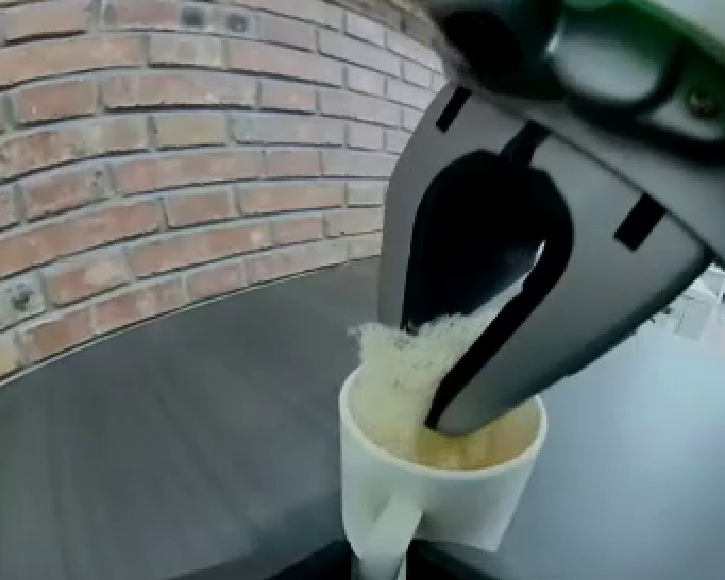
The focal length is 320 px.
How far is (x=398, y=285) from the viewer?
0.437ft

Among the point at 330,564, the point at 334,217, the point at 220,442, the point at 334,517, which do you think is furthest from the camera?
the point at 334,217

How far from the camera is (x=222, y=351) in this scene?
37.1 centimetres

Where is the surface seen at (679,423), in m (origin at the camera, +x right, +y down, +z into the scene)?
(0.316, 0.109, 0.217)

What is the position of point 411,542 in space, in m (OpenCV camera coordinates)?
(0.013, 0.067, 0.068)

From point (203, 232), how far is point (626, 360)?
0.663 m

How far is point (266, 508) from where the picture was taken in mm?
162

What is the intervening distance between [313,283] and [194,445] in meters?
0.435

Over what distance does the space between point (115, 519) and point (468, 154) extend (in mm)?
280

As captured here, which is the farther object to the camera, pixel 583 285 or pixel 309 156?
pixel 309 156

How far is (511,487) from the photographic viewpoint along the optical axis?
83mm

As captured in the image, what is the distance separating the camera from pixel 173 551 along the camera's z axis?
0.424ft

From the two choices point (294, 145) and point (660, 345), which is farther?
point (294, 145)

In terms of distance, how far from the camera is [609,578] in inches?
3.87

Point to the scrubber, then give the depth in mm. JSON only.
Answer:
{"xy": [400, 351], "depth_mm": 126}

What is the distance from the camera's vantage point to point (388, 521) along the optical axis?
72 millimetres

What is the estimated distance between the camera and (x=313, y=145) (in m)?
0.664

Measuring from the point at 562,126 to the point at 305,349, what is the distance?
1.090 feet
